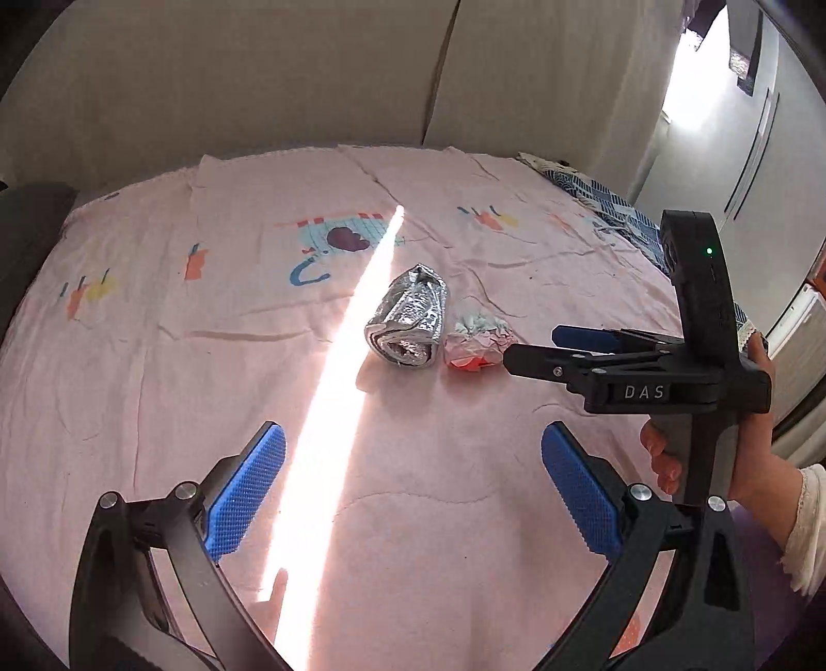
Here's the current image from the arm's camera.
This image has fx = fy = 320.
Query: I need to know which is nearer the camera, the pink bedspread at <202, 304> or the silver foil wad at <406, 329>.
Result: The silver foil wad.
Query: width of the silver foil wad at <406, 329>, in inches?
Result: Roughly 2.0 inches.
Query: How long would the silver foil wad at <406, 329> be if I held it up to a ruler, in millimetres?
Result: Roughly 77 millimetres.
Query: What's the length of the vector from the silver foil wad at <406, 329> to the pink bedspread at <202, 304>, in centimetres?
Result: Roughly 19.4 centimetres.
